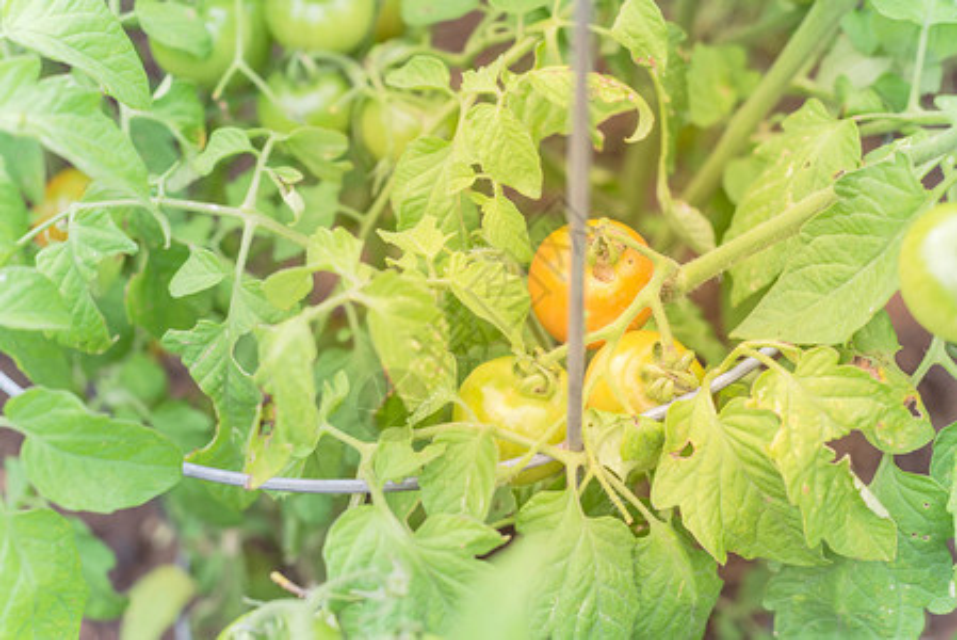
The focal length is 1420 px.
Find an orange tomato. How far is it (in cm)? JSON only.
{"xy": [599, 278], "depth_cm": 68.9}
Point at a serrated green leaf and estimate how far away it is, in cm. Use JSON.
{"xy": [810, 455], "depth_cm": 60.1}
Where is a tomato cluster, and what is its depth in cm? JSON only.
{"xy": [608, 370], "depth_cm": 66.2}
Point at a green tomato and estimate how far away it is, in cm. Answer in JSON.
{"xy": [514, 404], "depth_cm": 66.6}
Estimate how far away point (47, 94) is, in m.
0.589
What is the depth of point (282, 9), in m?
0.840
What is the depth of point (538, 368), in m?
0.664
